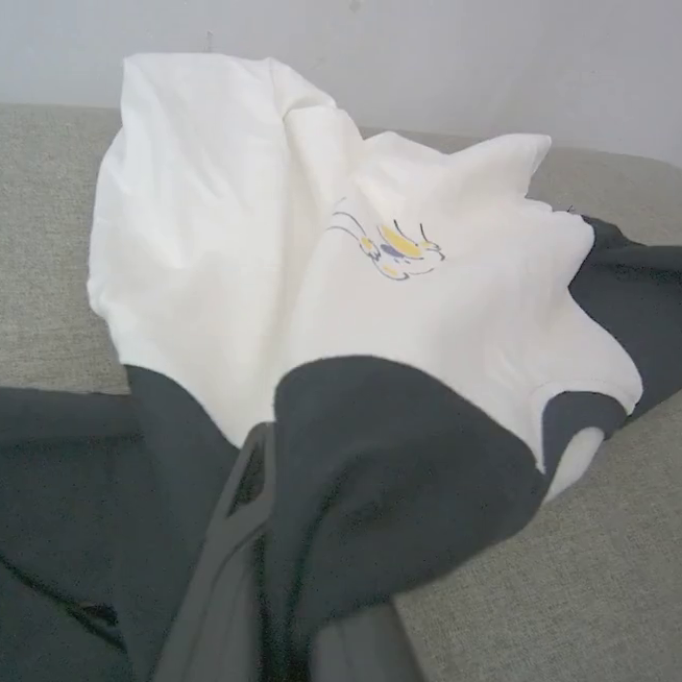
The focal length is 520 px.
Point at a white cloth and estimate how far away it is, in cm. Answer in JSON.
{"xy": [238, 178], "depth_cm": 25.4}
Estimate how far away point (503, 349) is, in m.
0.23
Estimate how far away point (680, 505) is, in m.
0.23
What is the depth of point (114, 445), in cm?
17.9
